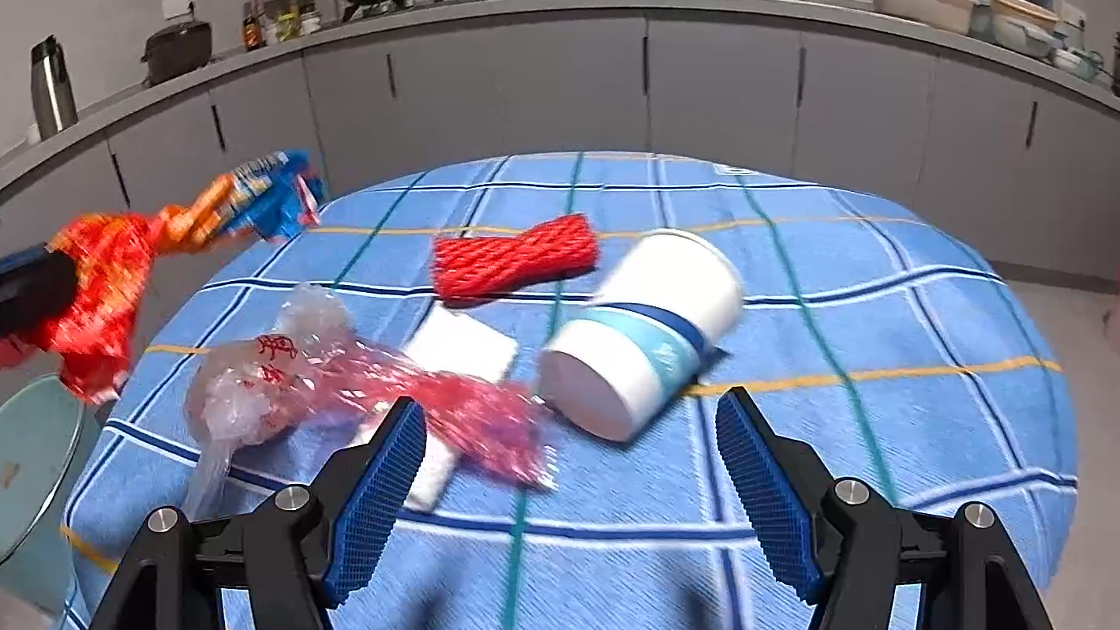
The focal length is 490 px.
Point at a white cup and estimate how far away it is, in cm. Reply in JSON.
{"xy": [666, 305], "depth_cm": 20.5}
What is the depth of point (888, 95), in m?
1.081
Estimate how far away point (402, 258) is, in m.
0.345
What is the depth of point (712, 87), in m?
1.236
